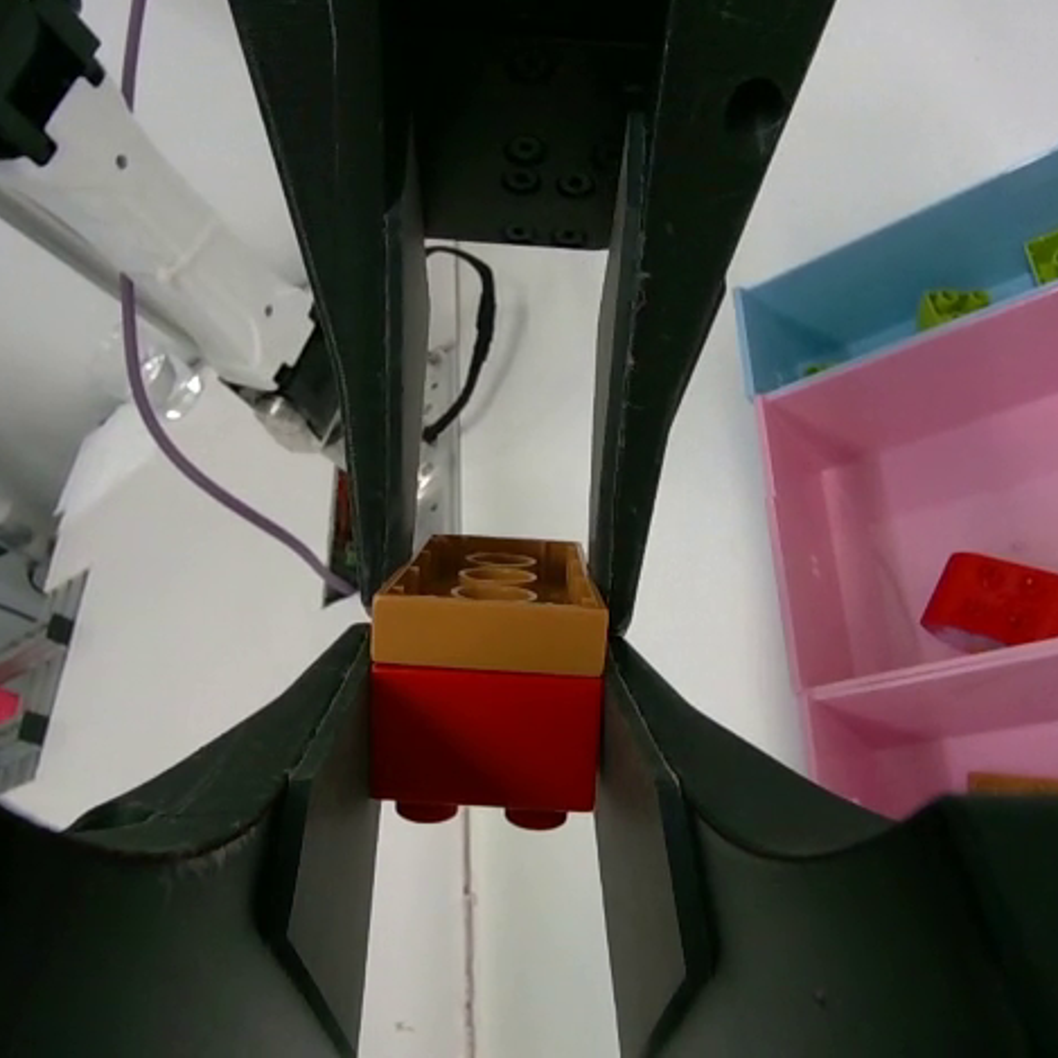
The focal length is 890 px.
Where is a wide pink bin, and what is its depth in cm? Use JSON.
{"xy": [1032, 436], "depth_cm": 40.4}
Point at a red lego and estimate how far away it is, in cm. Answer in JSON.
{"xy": [506, 741], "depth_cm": 12.0}
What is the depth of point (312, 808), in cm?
8.6
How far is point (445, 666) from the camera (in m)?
0.119
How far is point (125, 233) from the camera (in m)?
0.441
